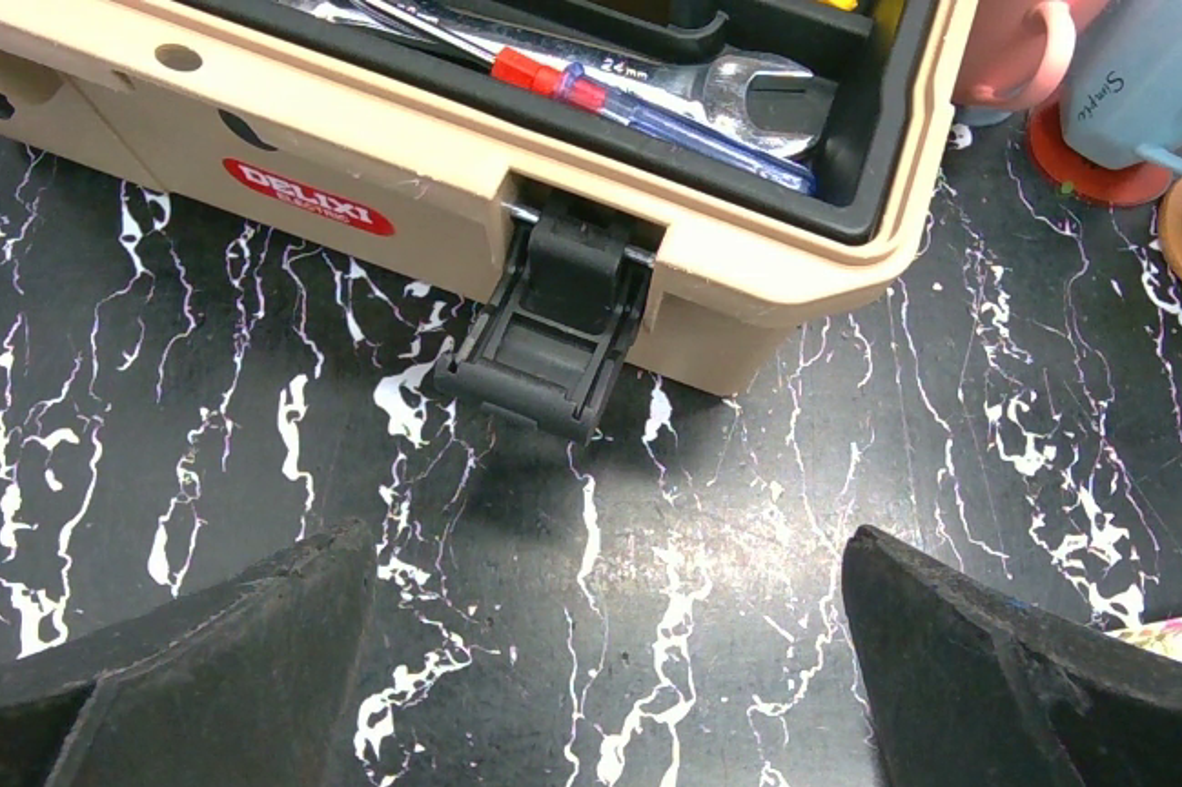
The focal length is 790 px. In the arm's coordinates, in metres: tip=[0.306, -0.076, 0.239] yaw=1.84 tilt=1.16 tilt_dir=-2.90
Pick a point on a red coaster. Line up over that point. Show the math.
Red coaster: at (1130, 186)
Spot straight below the gripper: (575, 619)
Gap right in the image ≈ 0.308 m
Gap up in the image ≈ 0.240 m
Image right, in the arm's axes = (cos(yaw), sin(yaw)) = (cos(1.84), sin(1.84)) = (-0.266, 0.964)
Image up, in the arm's axes = (-sin(yaw), cos(yaw)) = (-0.964, -0.266)
Move = gap right * image right + gap up * image up = 0.308 * (-0.266, 0.964) + 0.240 * (-0.964, -0.266) = (-0.313, 0.233) m
New position = tip + move = (0.306, -0.076) + (-0.313, 0.233) = (-0.007, 0.157) m
Length of the move = sqrt((-0.313)^2 + 0.233^2) = 0.390 m
Lined up before the move (within 0.02 m)? 0.390 >= 0.02, so no
